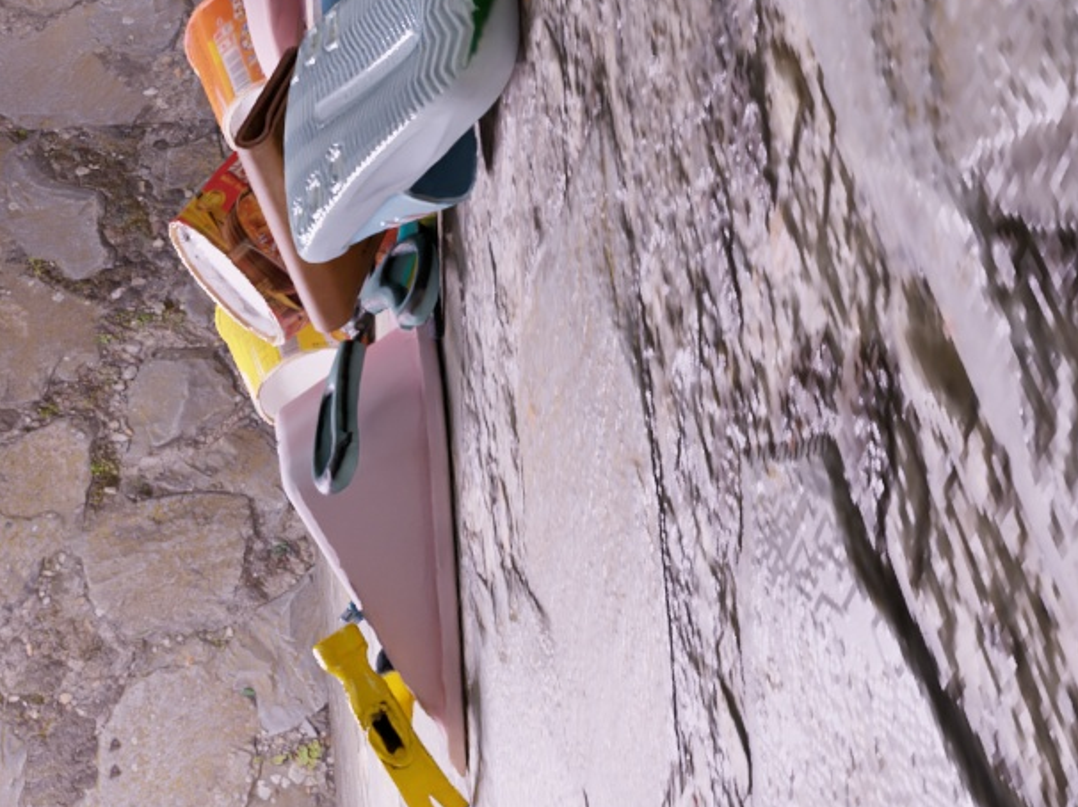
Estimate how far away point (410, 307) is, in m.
0.909
